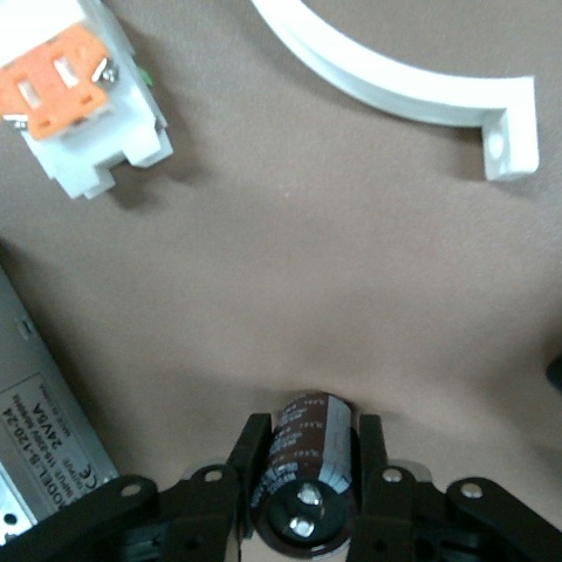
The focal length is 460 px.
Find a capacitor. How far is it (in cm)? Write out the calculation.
Pixel: (303, 504)
Edge pixels: (261, 478), (351, 474)
Size in pixels = sqrt((351 - 261)^2 + (478 - 474)^2) = 90 px
Real size: about 2.5 cm
Depth = focal length * real size / size in pixels = 460 * 2.5 / 90 = 12.8 cm
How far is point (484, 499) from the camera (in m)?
0.106
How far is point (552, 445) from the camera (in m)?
0.165
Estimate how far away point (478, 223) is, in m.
0.151
